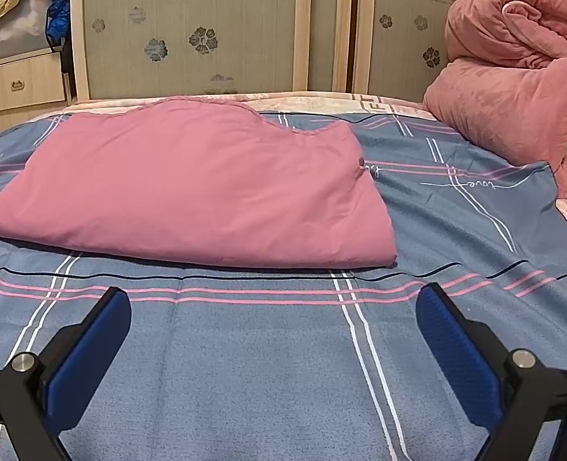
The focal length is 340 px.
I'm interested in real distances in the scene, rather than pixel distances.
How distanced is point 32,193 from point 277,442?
1.349ft

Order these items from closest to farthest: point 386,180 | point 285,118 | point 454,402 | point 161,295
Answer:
point 454,402 → point 161,295 → point 386,180 → point 285,118

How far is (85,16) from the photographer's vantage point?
83.7 centimetres

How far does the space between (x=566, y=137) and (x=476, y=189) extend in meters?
0.290

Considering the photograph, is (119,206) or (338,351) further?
(119,206)

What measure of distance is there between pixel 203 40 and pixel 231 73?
0.150 metres

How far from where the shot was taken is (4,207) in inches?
13.57

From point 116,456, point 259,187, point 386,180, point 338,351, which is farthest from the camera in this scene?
point 386,180

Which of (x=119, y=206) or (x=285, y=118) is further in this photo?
(x=285, y=118)

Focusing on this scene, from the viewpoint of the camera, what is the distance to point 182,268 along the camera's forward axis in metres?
0.365

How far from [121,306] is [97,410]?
0.595ft

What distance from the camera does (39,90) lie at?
0.987m

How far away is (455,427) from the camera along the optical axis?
0.208 m

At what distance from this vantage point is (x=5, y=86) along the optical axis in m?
0.945

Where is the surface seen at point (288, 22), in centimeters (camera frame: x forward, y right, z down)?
(96.4, 2.0, -67.1)

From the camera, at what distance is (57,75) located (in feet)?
3.188

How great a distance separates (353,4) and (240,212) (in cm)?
100.0

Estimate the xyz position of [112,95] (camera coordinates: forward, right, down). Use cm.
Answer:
(102.2, -60.2, -45.8)

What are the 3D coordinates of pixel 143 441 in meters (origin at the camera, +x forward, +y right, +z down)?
(0.196, -0.097, 0.155)

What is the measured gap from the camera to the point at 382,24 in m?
0.990

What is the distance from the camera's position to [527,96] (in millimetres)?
574

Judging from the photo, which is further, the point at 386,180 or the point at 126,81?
the point at 126,81

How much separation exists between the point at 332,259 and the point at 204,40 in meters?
0.936
